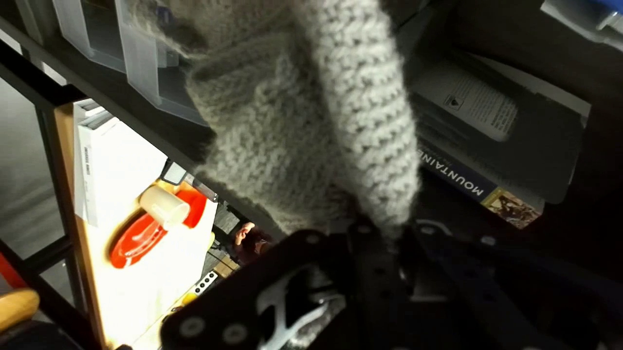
Tell me the distance from the viewpoint to point [407, 319]. Use centimeters. Leave out the unit.
7.7
Tell me the distance from the viewpoint to point [372, 292]. Use centimeters. Leave out the unit.
8.8
Tell me the distance from the viewpoint to point [121, 110]. Use centimeters. Leave out the unit.
42.4
Tell me the distance from the viewpoint to point [51, 51]. Use centimeters. Leave out the unit.
44.9
Tell me the distance from the viewpoint to point [481, 242]. Use centimeters. Leave out the unit.
11.9
Tell me the distance from the viewpoint to point [477, 165]. Use centimeters. Leave out the unit.
39.6
Checking: how far is point [481, 242] from point [17, 230] (centimeters)? Leave out the unit.
249.0
